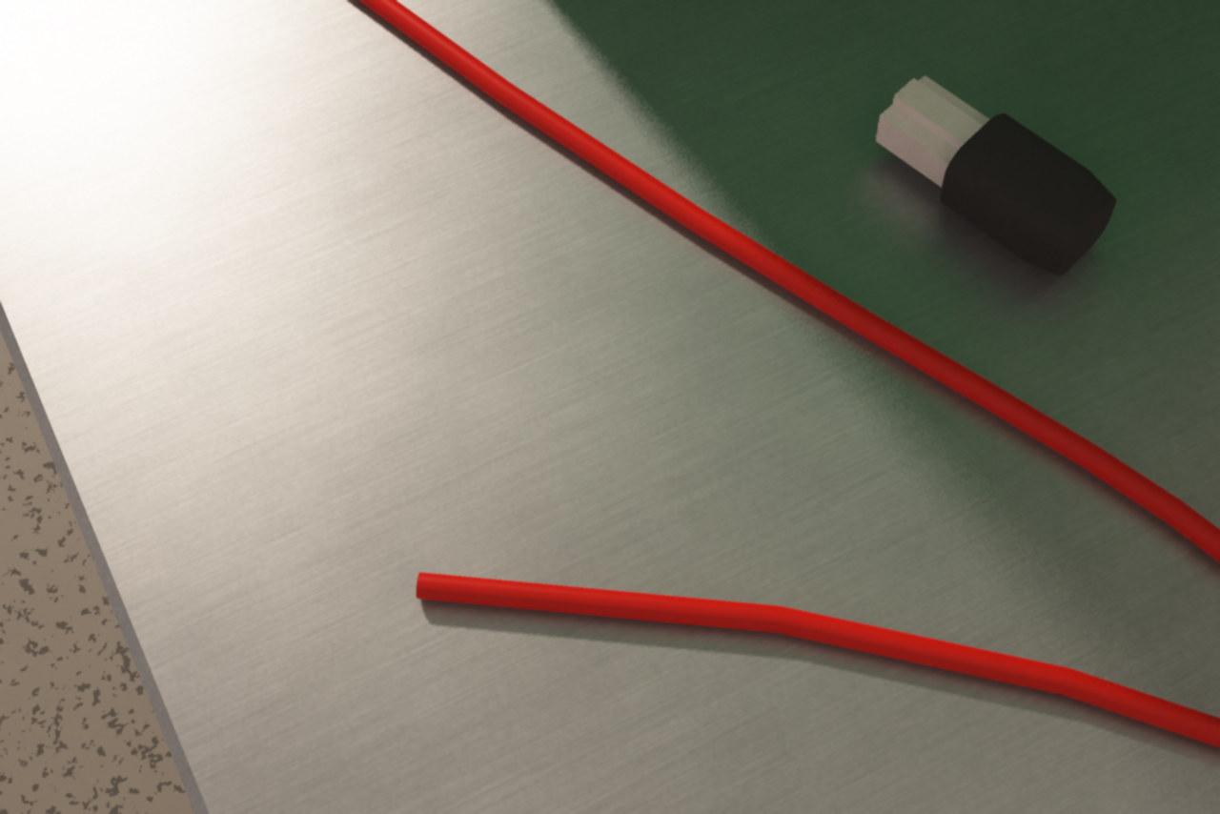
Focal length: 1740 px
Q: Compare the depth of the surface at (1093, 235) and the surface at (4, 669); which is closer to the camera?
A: surface at (1093, 235)
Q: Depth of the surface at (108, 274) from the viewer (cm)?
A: 28.6
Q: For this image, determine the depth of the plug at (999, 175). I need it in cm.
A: 27.3
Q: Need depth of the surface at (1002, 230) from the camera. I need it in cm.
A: 27.7
